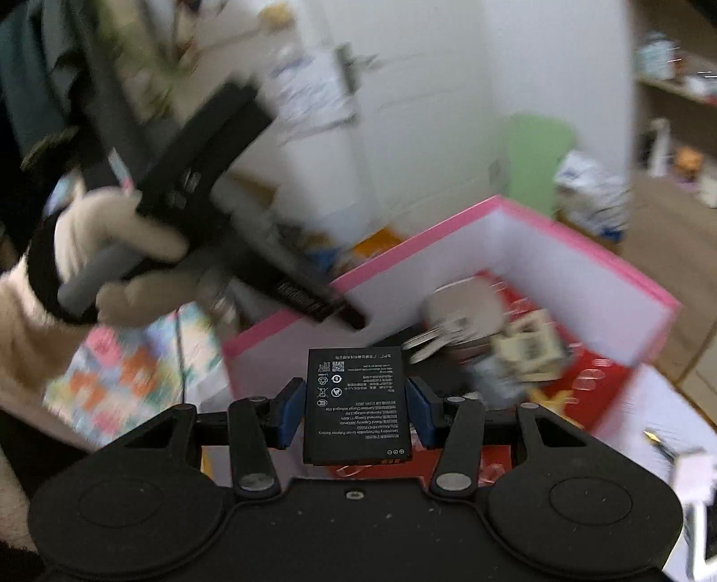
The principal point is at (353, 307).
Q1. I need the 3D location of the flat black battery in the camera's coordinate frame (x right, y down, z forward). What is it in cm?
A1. (0.1, 3.5, 11.9)

